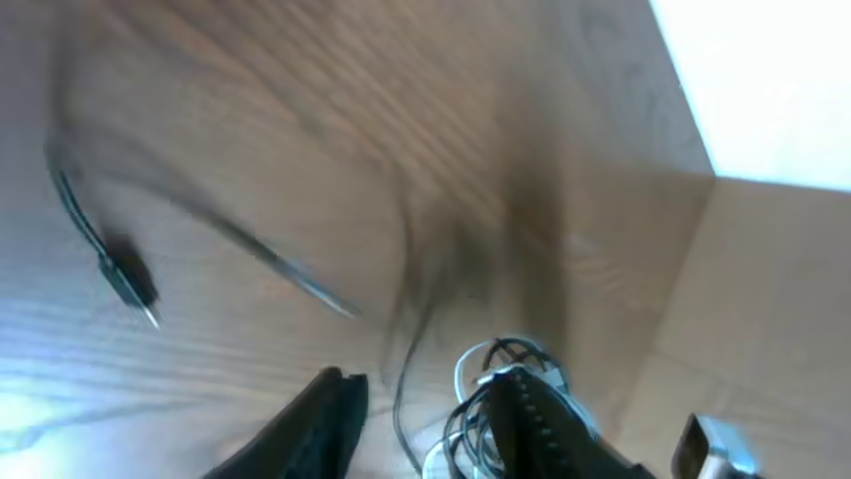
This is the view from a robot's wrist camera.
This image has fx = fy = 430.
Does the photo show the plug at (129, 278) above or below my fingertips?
above
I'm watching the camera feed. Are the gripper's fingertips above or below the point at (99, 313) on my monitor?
below
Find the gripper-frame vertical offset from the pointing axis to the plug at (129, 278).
0.044 m down
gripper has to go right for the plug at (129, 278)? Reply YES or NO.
NO
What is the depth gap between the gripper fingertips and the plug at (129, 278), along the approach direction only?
0.121 m
